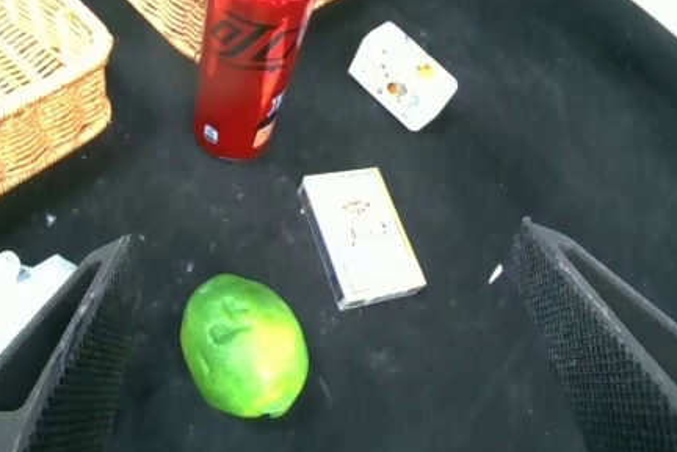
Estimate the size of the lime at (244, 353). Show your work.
Actual span ~ 7.3 cm
Endpoints: (244, 278), (244, 418)
Apparent span = 418 - 278 = 140 px
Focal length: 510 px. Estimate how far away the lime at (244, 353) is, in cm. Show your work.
Depth = focal length * actual span / apparent span = 510 * 7.3 / 140 = 26.6 cm
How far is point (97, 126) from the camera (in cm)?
34.5
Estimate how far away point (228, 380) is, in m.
0.251
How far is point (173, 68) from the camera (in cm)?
39.1
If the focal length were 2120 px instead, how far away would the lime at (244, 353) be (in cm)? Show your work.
Depth = focal length * actual span / apparent span = 2120 * 7.3 / 140 = 110.5 cm
